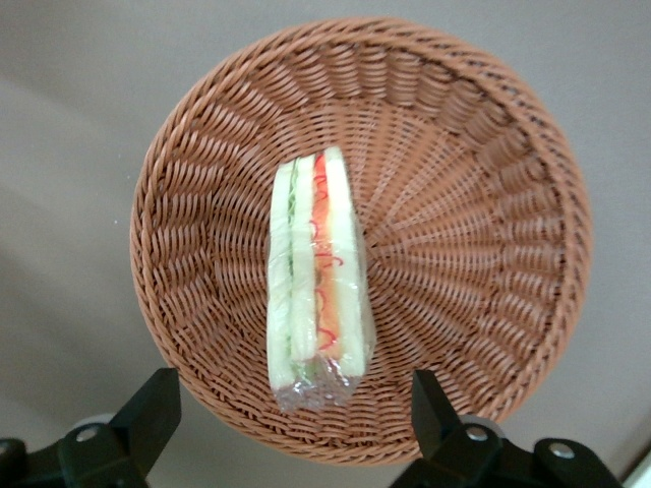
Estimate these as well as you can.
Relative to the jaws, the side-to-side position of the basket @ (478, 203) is 0.119 metres right.
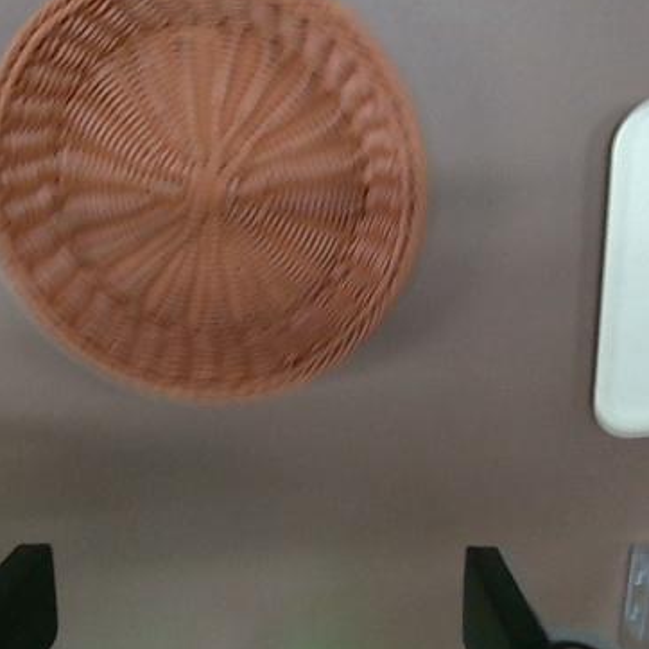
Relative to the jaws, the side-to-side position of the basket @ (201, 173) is 0.067 metres left.
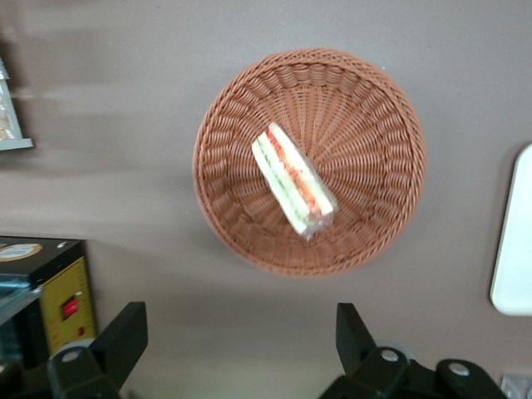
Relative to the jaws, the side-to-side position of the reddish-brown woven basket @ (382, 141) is 0.169 metres right.
